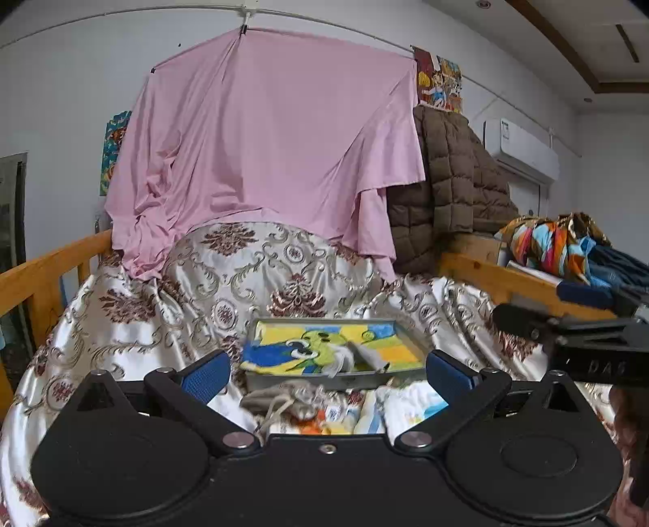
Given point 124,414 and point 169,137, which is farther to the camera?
point 169,137

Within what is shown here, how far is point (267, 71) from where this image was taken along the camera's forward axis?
3.478 ft

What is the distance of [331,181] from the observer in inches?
48.78

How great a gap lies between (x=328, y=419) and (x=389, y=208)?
85.7 cm

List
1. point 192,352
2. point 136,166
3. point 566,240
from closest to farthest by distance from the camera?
point 192,352
point 566,240
point 136,166

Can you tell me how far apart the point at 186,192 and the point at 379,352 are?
2.966 feet

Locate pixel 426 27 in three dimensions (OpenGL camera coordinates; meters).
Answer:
(0.587, 1.513, -1.277)

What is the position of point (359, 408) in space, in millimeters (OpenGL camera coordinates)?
(48, -196, -435)

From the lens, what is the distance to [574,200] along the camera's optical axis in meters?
2.103

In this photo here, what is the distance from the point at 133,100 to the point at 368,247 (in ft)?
3.803

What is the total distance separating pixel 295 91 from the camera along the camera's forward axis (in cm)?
111.8

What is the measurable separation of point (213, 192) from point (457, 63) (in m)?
1.617

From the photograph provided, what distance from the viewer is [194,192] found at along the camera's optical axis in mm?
1055

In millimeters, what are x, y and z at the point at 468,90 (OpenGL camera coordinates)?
(863, 1171, -1464)

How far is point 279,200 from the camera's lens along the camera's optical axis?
1154mm

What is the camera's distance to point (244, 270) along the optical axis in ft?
2.481

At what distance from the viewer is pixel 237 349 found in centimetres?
56.5

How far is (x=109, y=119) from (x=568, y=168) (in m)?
3.332

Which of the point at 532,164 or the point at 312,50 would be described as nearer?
the point at 312,50

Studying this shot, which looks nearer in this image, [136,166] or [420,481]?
[420,481]

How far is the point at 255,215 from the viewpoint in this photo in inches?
37.72

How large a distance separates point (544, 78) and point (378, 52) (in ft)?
5.753

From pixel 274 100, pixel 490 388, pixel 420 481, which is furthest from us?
pixel 274 100
